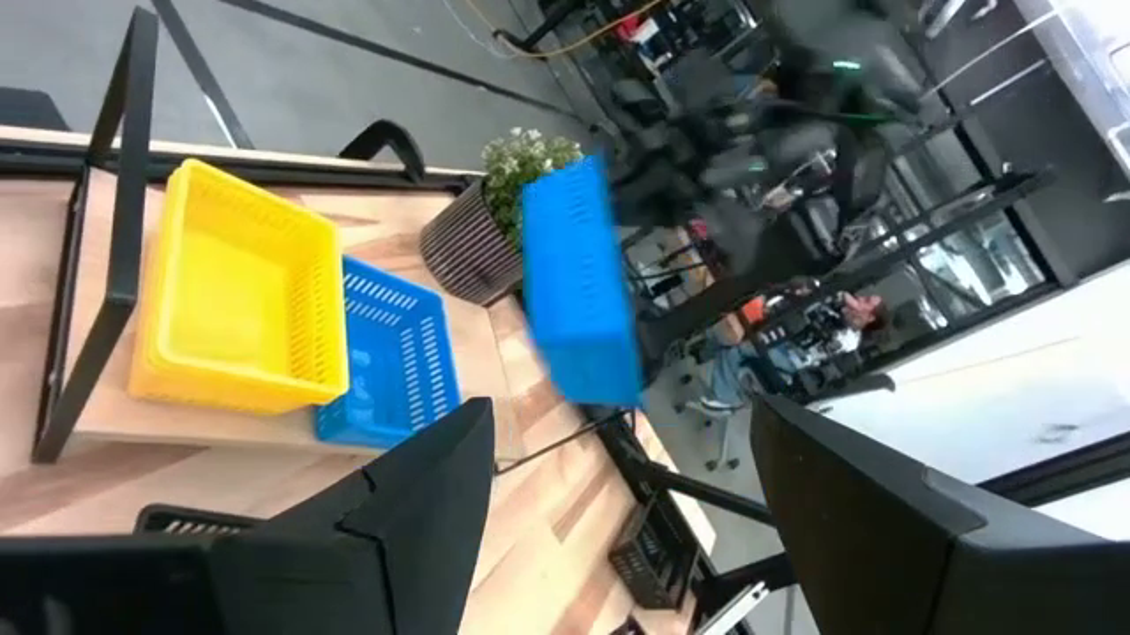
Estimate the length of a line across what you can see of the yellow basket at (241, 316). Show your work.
Actual size ≈ 15.2 cm
Edge pixels: (234, 408), (264, 191)
Apparent size = sqrt((264 - 234)^2 + (408 - 191)^2) = 219 px
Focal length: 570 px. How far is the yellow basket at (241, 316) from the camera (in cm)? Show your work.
Depth = focal length * actual size / apparent size = 570 * 15.2 / 219 = 39.6 cm
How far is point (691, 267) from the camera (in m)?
2.044
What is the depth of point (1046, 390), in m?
4.005
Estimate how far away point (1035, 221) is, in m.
3.941
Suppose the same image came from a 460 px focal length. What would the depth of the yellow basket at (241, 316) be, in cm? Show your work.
Depth = focal length * actual size / apparent size = 460 * 15.2 / 219 = 31.9 cm
